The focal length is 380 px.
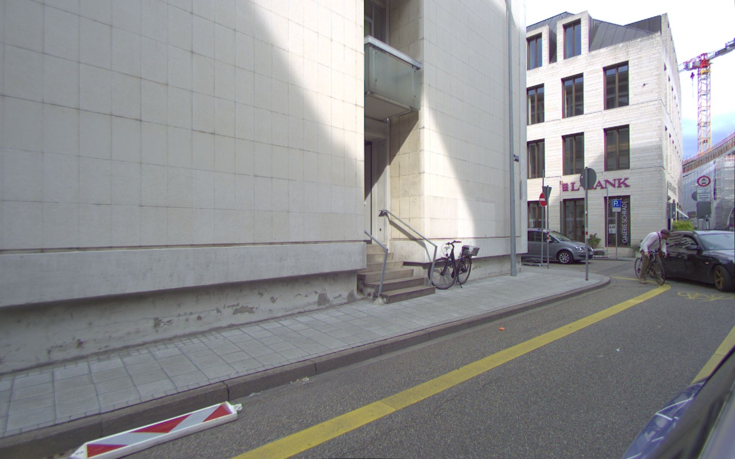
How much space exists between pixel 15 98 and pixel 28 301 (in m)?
1.99

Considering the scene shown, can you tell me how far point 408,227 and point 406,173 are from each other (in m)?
1.25

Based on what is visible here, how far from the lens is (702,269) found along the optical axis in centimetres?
1024

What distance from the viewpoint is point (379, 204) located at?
31.9 ft

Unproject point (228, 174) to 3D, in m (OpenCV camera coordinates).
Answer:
(-1.92, -0.70, 5.45)

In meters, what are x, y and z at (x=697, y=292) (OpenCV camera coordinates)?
(7.72, 1.50, 8.76)

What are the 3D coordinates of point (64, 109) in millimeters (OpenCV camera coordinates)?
(-3242, -1216, 4136)

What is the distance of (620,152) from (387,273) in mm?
21786

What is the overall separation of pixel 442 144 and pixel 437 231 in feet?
6.74

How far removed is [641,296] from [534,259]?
8031 mm

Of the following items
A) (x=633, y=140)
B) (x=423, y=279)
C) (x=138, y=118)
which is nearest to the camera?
(x=138, y=118)

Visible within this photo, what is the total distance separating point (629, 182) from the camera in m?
22.4

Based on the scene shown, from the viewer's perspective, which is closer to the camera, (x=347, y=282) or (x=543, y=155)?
(x=347, y=282)

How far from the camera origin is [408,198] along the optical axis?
9139mm

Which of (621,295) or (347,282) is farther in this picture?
(621,295)

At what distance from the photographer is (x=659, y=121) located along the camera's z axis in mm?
21354

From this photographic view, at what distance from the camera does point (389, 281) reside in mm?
7622

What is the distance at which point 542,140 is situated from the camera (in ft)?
89.1

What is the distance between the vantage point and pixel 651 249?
1066 cm

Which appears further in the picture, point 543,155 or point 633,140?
point 543,155

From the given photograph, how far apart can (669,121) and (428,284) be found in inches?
904

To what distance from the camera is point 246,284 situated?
573 cm

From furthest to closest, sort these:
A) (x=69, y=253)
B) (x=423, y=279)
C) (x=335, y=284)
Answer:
1. (x=423, y=279)
2. (x=335, y=284)
3. (x=69, y=253)
